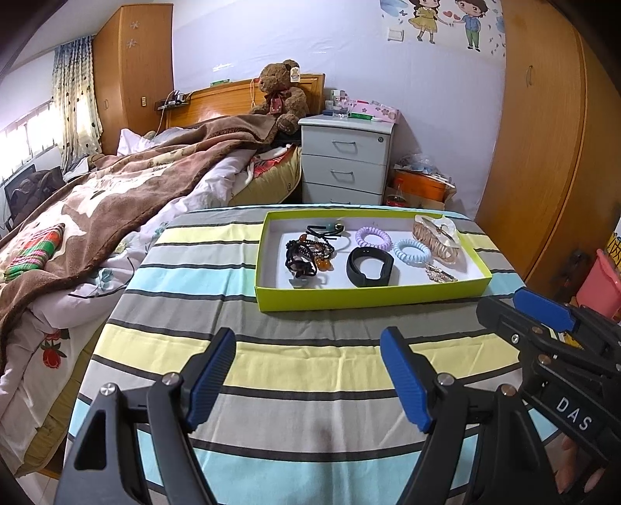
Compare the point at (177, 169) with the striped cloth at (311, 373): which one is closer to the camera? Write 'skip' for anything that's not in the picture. The striped cloth at (311, 373)
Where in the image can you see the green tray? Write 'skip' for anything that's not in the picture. (369, 299)
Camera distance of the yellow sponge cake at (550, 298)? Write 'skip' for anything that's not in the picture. skip
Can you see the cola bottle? No
